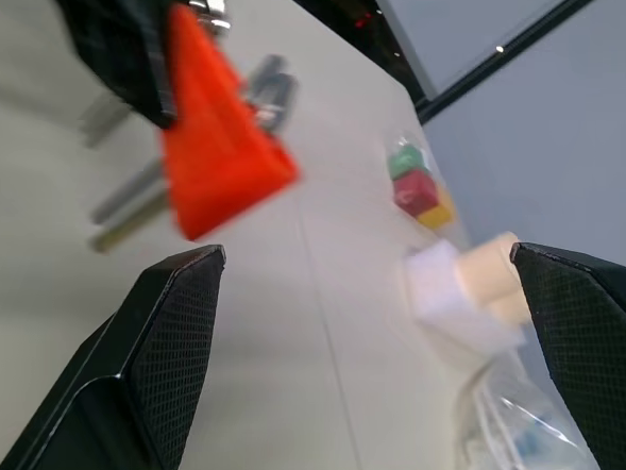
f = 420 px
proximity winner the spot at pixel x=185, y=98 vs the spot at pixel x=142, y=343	the spot at pixel x=142, y=343
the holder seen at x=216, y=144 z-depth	0.105 m
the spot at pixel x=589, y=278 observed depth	0.074 m
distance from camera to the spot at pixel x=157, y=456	0.066 m
